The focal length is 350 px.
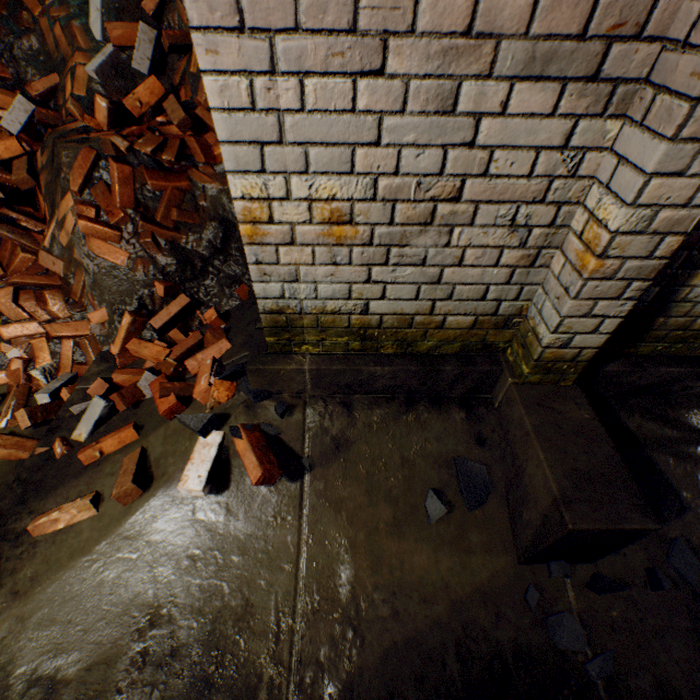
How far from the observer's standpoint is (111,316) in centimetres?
254

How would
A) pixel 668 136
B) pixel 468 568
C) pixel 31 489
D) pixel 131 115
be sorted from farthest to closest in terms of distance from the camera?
pixel 131 115, pixel 31 489, pixel 468 568, pixel 668 136

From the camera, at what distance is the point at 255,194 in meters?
1.28

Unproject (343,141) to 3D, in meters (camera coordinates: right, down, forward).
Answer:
(-0.02, -0.69, 1.15)

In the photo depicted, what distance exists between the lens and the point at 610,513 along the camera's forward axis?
4.40 feet

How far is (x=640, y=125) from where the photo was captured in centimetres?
105

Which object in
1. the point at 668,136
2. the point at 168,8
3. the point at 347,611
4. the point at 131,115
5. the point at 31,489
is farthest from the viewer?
the point at 131,115

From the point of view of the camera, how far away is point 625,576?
1664 mm

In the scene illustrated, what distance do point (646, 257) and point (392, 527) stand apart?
1.57m

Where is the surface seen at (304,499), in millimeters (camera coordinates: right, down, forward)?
(-234, 768, 1801)

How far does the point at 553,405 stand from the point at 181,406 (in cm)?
204

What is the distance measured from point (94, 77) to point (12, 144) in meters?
0.85

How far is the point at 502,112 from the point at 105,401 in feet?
8.15

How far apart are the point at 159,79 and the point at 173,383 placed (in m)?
2.65

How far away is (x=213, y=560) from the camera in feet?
5.49

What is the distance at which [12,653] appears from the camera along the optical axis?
4.80ft

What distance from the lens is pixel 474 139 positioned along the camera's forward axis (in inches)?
45.4

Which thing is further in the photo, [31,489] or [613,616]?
[31,489]

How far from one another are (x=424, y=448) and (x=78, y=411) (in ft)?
7.26

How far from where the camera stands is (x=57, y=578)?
1623 millimetres

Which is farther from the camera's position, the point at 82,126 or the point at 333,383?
the point at 82,126

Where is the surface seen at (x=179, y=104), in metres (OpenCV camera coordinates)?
(-1.27, -1.83, 2.61)
